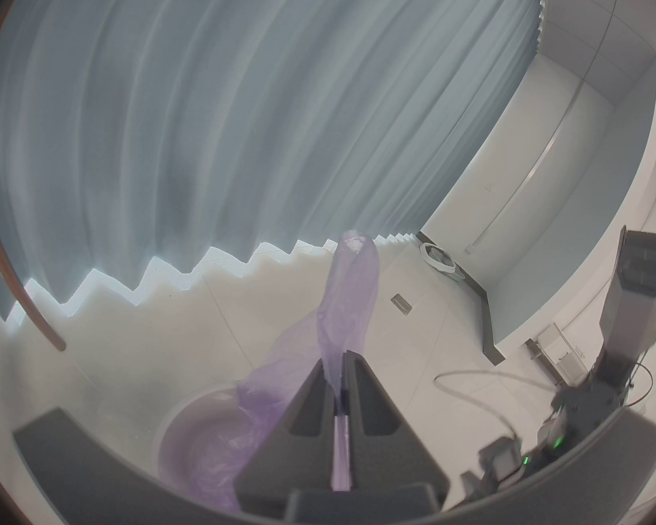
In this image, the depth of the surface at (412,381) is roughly 675mm.
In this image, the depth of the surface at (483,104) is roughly 913mm.
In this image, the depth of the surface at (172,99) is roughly 255mm.
